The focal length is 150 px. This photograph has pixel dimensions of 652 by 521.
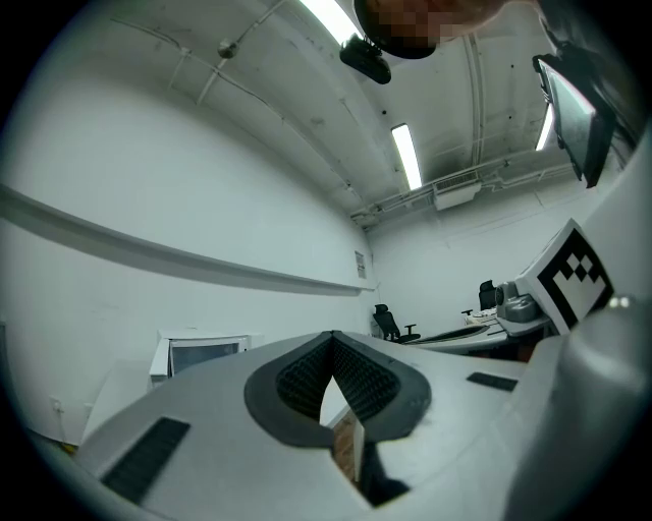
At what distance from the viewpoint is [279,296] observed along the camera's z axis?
144.7 cm

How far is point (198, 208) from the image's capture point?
2.853 ft

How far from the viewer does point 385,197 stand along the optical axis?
290.4 centimetres

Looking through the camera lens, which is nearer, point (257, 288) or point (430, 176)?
point (257, 288)

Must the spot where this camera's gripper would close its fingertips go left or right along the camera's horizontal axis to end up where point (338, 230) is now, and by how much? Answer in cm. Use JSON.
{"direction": "right", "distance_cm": 16.3}

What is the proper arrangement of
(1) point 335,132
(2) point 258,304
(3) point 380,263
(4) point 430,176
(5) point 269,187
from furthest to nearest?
(3) point 380,263 > (4) point 430,176 > (1) point 335,132 > (5) point 269,187 > (2) point 258,304

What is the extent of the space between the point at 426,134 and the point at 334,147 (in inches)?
55.25

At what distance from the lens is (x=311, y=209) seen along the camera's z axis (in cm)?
202.7

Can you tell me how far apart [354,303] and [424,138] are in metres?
2.901

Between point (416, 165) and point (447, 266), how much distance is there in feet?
6.427

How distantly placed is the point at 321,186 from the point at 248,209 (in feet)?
4.933

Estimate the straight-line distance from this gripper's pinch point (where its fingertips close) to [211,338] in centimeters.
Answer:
60.7

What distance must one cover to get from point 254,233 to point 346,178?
5.642 ft

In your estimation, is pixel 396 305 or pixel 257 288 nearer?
pixel 257 288

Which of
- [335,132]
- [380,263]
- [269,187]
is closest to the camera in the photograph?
[269,187]

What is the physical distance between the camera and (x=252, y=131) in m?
1.382

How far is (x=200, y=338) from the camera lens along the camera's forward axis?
1.368 feet

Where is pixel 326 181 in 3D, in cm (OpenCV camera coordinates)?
(-3.2, -125.9, 229.8)

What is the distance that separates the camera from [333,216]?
99.30 inches

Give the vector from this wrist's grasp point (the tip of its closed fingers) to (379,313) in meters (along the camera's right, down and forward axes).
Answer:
(0.935, 0.946, 2.570)

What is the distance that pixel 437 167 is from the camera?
2.193 m

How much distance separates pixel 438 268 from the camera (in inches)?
102.27

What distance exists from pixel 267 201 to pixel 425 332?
3.298 m

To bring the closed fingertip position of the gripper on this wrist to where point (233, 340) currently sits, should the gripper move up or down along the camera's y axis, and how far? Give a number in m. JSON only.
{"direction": "down", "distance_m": 0.276}

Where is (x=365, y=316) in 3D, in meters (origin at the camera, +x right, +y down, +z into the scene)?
(0.674, 1.047, 2.683)

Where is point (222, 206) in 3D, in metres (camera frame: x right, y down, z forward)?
(-0.833, -0.427, 1.034)
